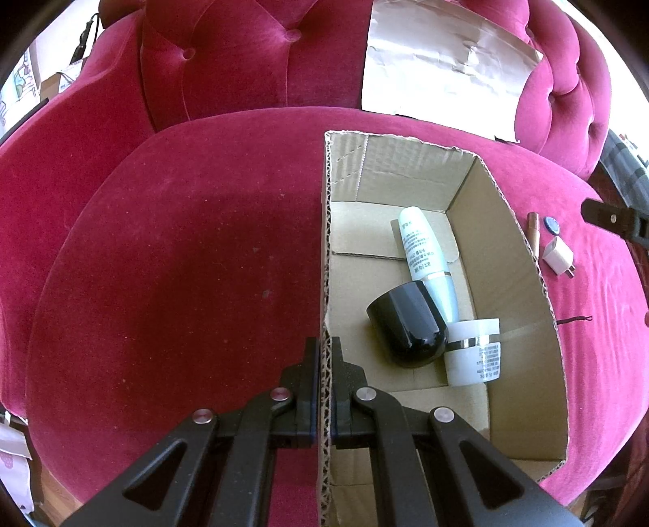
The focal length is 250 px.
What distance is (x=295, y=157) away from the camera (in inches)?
9.66

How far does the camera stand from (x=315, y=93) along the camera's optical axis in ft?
1.062

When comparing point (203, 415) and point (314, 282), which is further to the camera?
point (314, 282)

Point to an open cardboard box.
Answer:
(328, 242)

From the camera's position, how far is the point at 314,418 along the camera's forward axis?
72mm

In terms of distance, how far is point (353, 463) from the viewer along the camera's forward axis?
4.43 inches

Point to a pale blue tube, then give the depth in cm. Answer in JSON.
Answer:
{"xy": [426, 260], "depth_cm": 14.9}

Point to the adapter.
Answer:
(559, 256)

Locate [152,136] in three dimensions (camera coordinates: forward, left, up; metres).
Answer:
(0.311, 0.296, 0.254)

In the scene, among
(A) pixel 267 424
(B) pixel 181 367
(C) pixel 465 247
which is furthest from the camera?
(C) pixel 465 247

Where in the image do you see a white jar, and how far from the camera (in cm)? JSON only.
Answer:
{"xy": [475, 353], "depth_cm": 11.5}

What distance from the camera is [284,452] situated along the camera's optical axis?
0.116 meters

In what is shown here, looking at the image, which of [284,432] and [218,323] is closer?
[284,432]

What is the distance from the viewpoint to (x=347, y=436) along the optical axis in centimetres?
6.5

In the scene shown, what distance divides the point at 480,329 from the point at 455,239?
0.315 feet

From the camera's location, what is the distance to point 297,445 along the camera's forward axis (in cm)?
6.7

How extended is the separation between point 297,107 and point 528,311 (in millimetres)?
399

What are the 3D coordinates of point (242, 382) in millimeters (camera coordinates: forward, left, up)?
(135, 46, -61)

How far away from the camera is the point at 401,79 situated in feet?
0.924

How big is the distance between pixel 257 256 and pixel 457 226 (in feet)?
0.535

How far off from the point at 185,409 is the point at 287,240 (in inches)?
5.51
